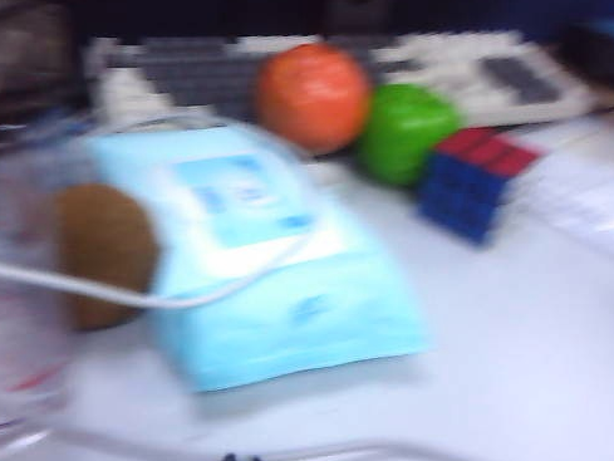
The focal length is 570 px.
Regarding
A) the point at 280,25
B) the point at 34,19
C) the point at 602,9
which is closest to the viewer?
the point at 34,19

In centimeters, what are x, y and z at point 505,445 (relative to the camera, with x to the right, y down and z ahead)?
(9.0, 9.7, 26.0)

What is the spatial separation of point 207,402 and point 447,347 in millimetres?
130

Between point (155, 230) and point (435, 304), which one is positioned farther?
point (435, 304)

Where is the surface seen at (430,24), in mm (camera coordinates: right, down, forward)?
(133, -223, 623)

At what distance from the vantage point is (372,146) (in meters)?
0.419

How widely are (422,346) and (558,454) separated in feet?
0.244

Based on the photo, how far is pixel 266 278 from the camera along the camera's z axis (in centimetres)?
27.2

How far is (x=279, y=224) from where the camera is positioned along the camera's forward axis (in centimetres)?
31.0

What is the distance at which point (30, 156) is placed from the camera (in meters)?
0.396

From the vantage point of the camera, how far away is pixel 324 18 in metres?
0.559

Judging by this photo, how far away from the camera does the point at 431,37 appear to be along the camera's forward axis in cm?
58.5

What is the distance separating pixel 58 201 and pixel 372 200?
22.6 centimetres

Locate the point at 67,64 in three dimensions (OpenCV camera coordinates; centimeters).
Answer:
(-19.0, -13.2, 45.3)

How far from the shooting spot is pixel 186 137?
0.378 m

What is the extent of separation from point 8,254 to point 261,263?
112mm

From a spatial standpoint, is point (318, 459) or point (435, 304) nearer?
point (318, 459)

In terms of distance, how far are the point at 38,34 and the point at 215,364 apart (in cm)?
31.4

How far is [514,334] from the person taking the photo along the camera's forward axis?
319 millimetres

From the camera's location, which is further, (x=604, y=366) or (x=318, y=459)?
(x=604, y=366)

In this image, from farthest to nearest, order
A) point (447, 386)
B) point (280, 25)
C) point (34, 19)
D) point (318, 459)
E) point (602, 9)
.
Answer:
point (602, 9) > point (280, 25) > point (34, 19) > point (447, 386) > point (318, 459)

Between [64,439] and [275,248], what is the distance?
0.128m

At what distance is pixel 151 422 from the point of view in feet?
0.818
